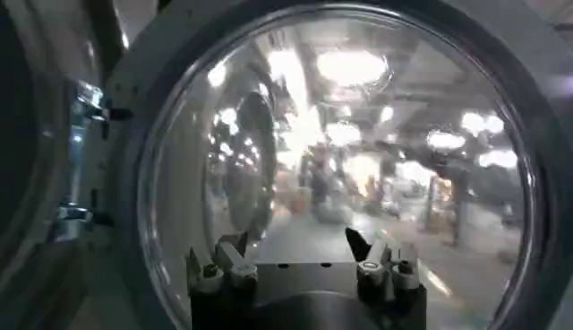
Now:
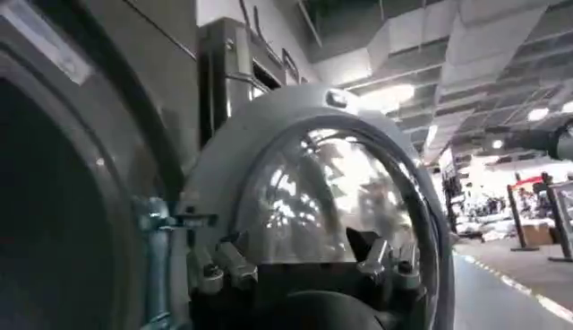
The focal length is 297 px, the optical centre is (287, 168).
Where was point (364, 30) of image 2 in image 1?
out of view
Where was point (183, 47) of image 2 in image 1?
out of view
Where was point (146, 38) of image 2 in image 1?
out of view
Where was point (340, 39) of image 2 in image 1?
out of view
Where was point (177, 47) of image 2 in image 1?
out of view
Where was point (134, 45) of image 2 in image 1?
out of view
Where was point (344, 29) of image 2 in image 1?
out of view
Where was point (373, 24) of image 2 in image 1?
out of view
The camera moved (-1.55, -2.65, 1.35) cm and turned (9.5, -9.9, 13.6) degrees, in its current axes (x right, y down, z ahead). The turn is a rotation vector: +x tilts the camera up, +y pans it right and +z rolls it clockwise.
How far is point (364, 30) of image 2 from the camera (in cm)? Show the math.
Same point in image 1: out of view, so can't triangulate
Estimated depth ≈ 532.2 cm
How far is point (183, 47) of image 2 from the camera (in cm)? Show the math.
Same point in image 1: out of view, so can't triangulate
Estimated depth ≈ 41.3 cm
